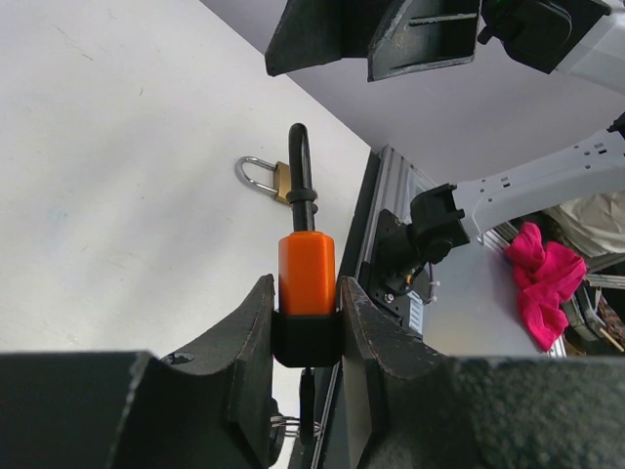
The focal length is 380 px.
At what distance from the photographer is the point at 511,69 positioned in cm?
66.8

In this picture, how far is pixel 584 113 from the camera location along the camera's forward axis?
27.41 inches

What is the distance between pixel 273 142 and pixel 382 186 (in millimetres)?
237

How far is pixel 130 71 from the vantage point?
1.586 feet

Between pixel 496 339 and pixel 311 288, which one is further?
pixel 496 339

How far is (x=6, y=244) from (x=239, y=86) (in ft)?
1.34

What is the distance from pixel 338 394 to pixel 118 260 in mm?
279

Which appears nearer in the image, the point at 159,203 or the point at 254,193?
the point at 159,203

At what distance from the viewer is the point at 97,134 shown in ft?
1.35

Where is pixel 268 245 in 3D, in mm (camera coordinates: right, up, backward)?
(-59, -7, -487)

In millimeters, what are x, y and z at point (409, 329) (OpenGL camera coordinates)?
(141, -133, -570)

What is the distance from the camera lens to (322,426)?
1.362ft

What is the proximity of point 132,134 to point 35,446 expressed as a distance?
473mm

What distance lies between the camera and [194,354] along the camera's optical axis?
0.248 ft

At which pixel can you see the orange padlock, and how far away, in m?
[307,274], 0.123 m

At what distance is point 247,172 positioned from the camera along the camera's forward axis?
1.725 ft

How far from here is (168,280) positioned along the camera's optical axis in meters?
0.39

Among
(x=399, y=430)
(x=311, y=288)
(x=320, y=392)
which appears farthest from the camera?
(x=320, y=392)
